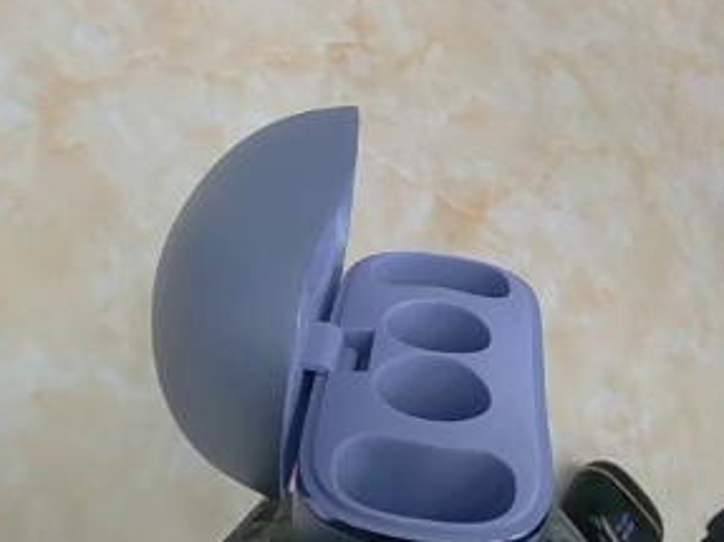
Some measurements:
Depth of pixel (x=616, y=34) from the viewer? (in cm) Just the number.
68.0
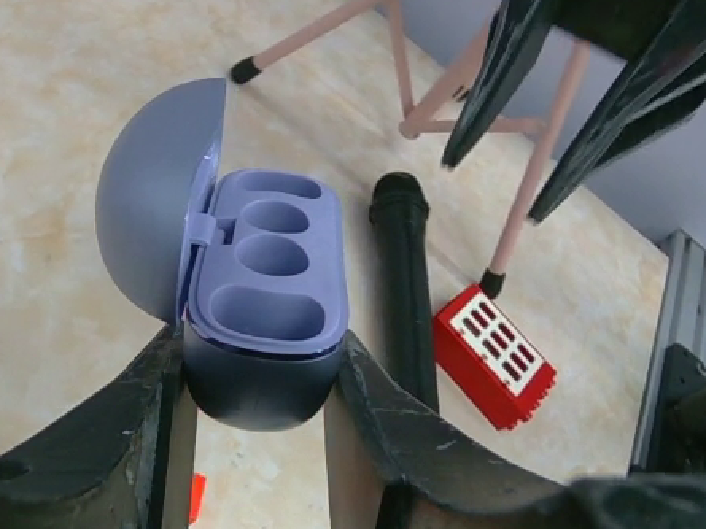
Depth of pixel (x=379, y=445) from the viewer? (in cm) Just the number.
8.5
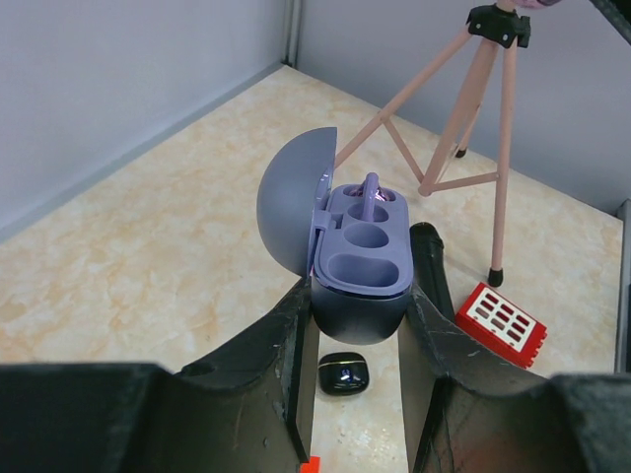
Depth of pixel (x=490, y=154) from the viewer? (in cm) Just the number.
78.5
